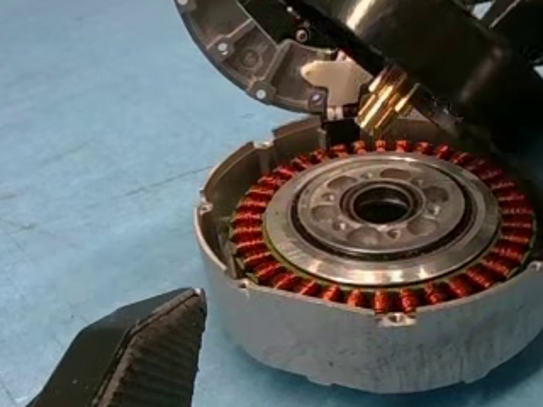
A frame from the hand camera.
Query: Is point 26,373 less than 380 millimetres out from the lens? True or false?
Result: true
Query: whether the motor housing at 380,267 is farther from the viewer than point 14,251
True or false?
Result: false
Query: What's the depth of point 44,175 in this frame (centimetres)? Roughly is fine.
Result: 26 centimetres
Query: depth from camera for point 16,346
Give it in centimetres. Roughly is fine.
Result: 19 centimetres
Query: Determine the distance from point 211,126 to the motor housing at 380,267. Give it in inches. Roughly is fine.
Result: 6 inches
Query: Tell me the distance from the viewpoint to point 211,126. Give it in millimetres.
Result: 281 millimetres
